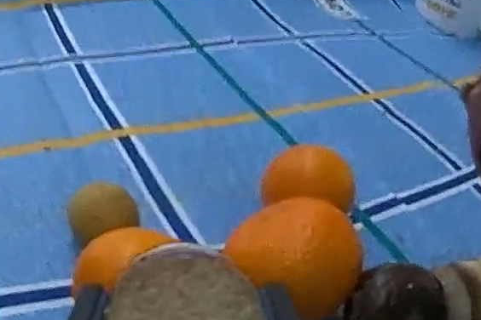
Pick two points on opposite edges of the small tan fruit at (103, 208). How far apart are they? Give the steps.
Real size ≈ 2.5 cm
Endpoints: (68, 223), (132, 197)
Apparent size = √((132 - 68)² + (223 - 197)²) = 69 px
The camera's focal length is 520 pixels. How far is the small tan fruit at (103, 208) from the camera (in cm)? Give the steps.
Distance = focal length × real size / apparent size = 520 × 2.5 / 69 = 18.8 cm
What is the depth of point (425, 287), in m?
0.150
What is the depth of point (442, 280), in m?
0.157
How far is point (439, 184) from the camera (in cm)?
23.5
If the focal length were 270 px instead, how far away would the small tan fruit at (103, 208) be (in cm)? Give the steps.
Distance = focal length × real size / apparent size = 270 × 2.5 / 69 = 9.8 cm
